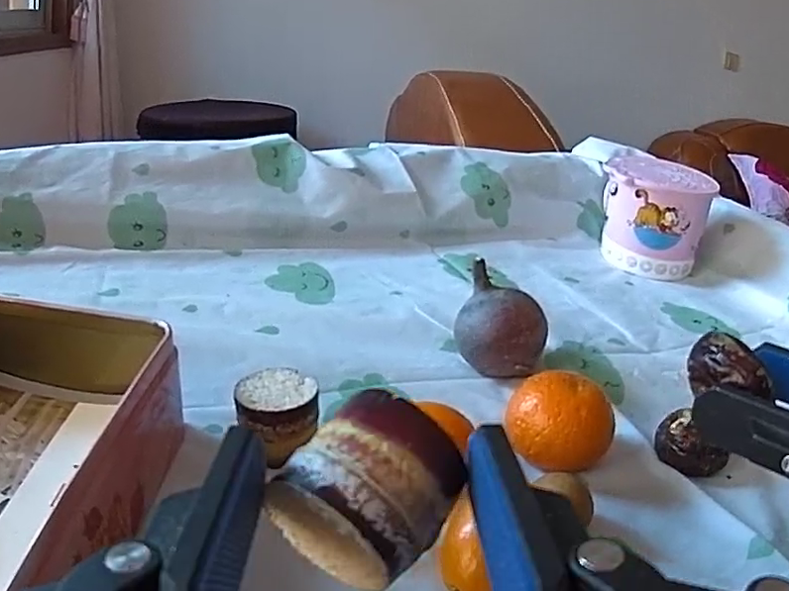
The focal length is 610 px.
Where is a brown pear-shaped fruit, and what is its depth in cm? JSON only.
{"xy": [500, 328], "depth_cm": 28.6}
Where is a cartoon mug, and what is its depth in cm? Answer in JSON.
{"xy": [654, 198], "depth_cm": 43.6}
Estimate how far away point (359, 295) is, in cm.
37.7
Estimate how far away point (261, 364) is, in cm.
29.0
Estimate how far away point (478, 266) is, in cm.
30.2
